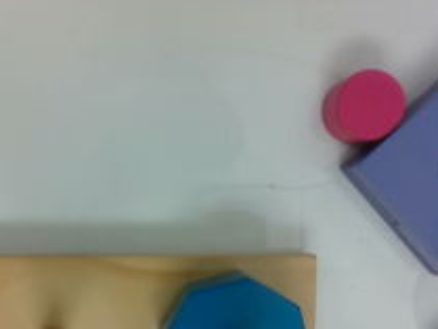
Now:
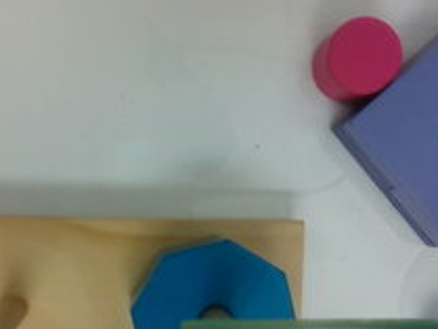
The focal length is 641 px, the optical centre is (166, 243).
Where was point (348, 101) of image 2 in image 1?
[356, 144]
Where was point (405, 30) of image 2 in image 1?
[408, 76]
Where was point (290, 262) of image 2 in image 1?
[303, 296]
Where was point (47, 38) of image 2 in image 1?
[79, 92]
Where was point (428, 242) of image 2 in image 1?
[432, 271]
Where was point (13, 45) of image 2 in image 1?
[49, 99]
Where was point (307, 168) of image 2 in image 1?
[318, 205]
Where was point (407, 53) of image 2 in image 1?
[410, 98]
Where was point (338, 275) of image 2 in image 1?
[349, 302]
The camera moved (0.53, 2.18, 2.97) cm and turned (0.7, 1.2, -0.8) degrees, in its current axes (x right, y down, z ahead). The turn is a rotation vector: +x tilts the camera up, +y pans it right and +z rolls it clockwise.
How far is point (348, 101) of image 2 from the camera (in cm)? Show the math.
In image 1: (356, 144)
Lens distortion: small
With the camera's turn undone = (356, 144) rotated by (-0.7, -1.2, 0.8) degrees = (342, 155)
Shift in y = 155 - 101 = 54 px
Pixels from centre = 155 - 243 = -88 px
Depth = (focal length * move down - pixels from centre * move ahead) / shift = (641 * 2.18 - (-88) * 2.97) / 54 = (1397.38 - (-261.36)) / 54 = 1658.74 / 54 = 30.7 cm
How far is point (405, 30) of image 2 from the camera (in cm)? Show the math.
In image 1: (408, 76)
Lens distortion: small
With the camera's turn undone = (408, 76) rotated by (-0.7, -1.2, 0.8) degrees = (394, 89)
Shift in y = 89 - 30 = 59 px
Pixels from centre = 89 - 243 = -154 px
Depth = (focal length * move down - pixels from centre * move ahead) / shift = (641 * 2.18 - (-154) * 2.97) / 59 = (1397.38 - (-457.38)) / 59 = 1854.76 / 59 = 31.4 cm
